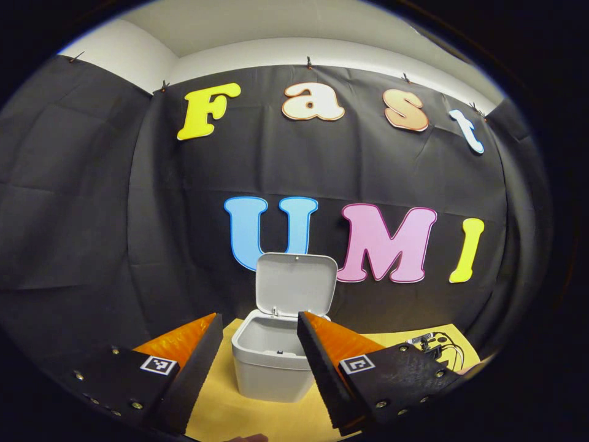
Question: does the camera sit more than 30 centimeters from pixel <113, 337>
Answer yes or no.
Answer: yes

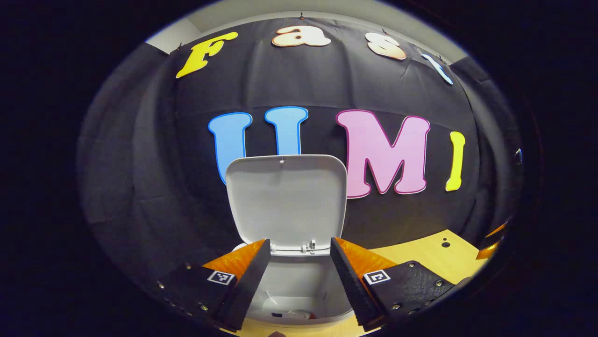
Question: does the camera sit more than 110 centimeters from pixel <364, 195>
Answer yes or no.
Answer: no

